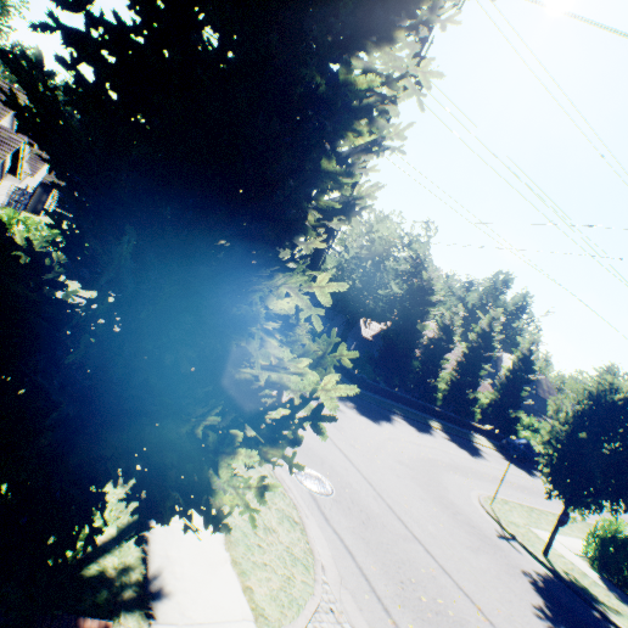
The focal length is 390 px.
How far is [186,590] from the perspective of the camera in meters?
5.21

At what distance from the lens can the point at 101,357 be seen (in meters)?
3.34

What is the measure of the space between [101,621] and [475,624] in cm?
667

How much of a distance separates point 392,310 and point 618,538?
2371 centimetres

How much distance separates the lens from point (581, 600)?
10938 millimetres

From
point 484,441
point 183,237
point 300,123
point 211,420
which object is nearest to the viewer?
point 211,420

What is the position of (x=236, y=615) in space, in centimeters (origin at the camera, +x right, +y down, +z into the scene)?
(-98, 381, 520)

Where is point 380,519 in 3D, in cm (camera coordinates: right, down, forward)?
(166, 507, 994)

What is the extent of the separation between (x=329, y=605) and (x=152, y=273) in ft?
18.5

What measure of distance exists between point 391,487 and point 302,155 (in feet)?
36.9

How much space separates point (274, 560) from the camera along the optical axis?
6.51 meters

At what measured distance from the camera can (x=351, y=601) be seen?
21.5ft

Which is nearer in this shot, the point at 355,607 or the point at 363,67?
the point at 363,67

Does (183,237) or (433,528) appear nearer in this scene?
(183,237)

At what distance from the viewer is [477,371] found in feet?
111

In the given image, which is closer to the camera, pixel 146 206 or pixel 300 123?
pixel 146 206

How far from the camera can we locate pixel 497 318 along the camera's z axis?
33822 millimetres

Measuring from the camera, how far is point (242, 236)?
4.12 metres

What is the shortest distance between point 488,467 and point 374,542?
16.8 metres

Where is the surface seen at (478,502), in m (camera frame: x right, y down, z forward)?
(6.34, 7.16, 15.19)

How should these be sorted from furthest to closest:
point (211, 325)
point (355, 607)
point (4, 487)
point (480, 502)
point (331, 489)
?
point (480, 502), point (331, 489), point (355, 607), point (4, 487), point (211, 325)

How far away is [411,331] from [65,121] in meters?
28.2

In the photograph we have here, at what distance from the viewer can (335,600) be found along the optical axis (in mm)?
6406
